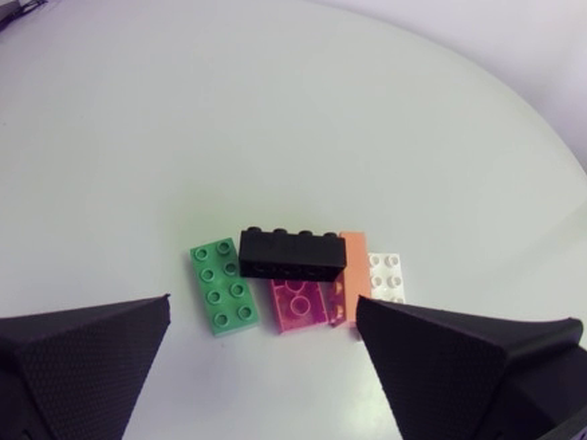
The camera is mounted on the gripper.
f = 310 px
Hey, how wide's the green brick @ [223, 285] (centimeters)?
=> 3.1
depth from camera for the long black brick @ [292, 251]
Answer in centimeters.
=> 17.4
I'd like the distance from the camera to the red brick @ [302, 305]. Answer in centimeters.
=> 19.7
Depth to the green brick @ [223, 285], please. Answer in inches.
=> 7.9
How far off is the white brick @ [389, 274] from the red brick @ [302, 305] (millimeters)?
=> 70
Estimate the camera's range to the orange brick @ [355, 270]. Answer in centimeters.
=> 19.8
